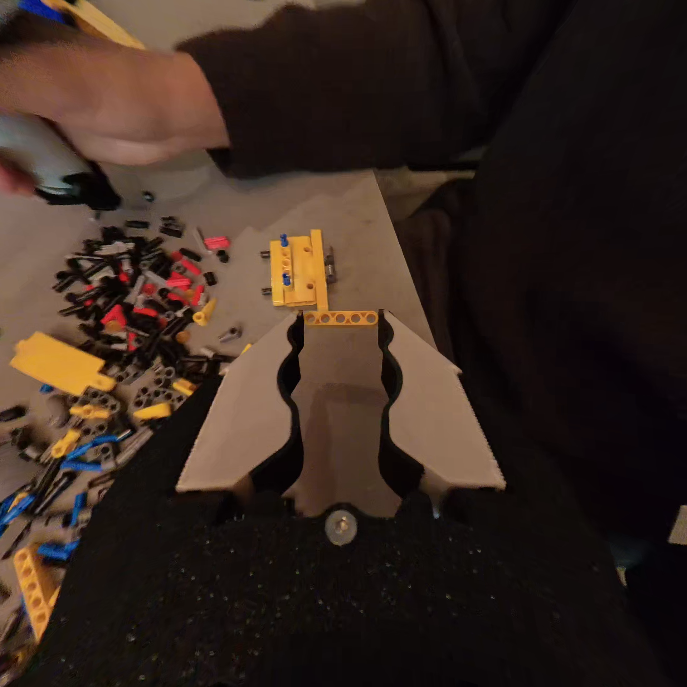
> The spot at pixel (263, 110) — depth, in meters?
0.203 m
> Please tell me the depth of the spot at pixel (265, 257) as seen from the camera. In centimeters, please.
22.3 cm
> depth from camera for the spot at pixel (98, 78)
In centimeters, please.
14.4 cm
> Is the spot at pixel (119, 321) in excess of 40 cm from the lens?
no
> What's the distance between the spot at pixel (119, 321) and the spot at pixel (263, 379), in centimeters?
17.2 cm
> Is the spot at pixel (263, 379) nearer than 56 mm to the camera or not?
no
